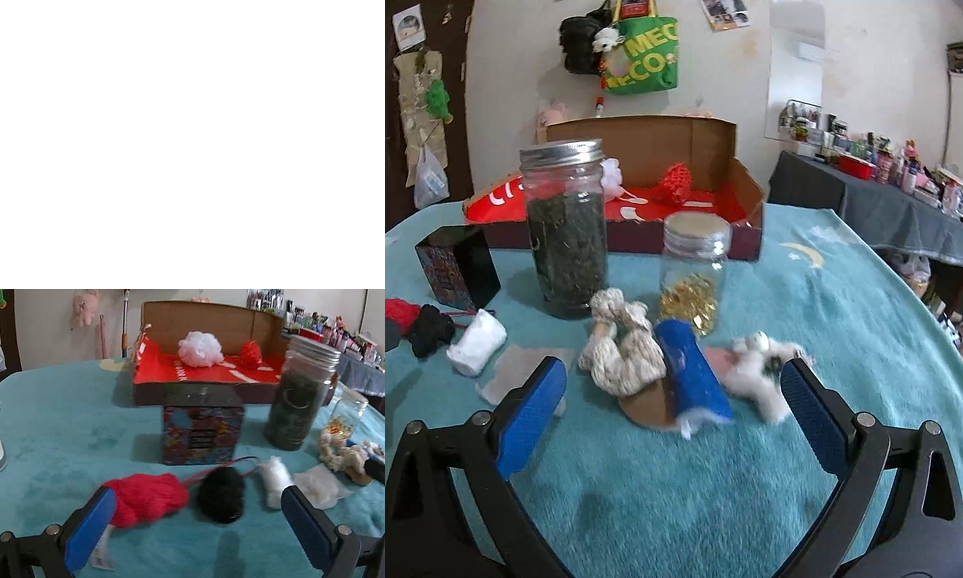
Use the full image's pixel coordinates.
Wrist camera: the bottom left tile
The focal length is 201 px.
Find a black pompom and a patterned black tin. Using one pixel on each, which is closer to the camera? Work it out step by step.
Black pompom: pixel (221, 494), depth ≈ 14.1 cm
Patterned black tin: pixel (202, 425), depth ≈ 16.7 cm
Depths: 14.1 < 16.7
Answer: black pompom
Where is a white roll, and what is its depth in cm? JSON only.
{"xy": [274, 481], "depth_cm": 16.3}
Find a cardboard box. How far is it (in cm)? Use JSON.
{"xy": [207, 366], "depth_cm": 41.3}
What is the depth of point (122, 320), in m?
1.13
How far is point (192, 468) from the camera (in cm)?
19.1
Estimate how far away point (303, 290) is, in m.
1.14
